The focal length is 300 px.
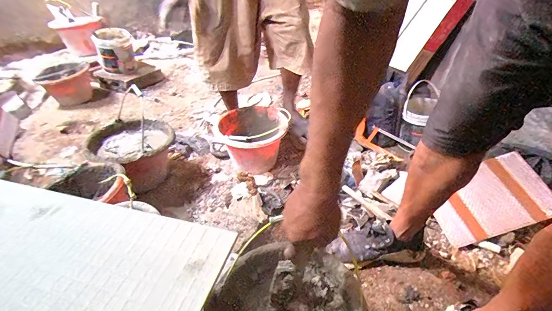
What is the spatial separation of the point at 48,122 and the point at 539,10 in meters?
1.715

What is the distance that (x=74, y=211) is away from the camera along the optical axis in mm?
515

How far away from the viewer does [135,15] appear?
6.863 ft

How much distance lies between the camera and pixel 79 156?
122.3cm

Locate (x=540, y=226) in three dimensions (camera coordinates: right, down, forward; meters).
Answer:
(0.898, 0.239, 1.002)

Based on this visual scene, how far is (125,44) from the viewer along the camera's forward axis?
68.42 inches

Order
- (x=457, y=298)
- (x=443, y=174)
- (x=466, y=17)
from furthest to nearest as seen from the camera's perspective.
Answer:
(x=466, y=17)
(x=457, y=298)
(x=443, y=174)

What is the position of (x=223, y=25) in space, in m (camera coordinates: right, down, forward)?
(-0.205, -0.511, 1.161)

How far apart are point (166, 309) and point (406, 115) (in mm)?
1222

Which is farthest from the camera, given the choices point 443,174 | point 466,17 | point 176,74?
point 176,74

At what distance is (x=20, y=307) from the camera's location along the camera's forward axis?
1.306 feet

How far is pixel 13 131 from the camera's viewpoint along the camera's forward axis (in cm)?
128.8

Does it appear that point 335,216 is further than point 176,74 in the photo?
No

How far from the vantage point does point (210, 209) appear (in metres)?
1.080

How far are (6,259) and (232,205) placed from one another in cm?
57.9

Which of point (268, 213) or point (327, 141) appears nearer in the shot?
point (327, 141)

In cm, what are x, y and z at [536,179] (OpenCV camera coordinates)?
(90.7, 8.2, 103.0)

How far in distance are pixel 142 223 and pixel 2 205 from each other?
0.306m

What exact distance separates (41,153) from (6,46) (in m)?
1.335

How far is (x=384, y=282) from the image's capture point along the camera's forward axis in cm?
75.9

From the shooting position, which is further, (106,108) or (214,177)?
(106,108)

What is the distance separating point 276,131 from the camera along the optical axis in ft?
3.609

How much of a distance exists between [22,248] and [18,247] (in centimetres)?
1.1
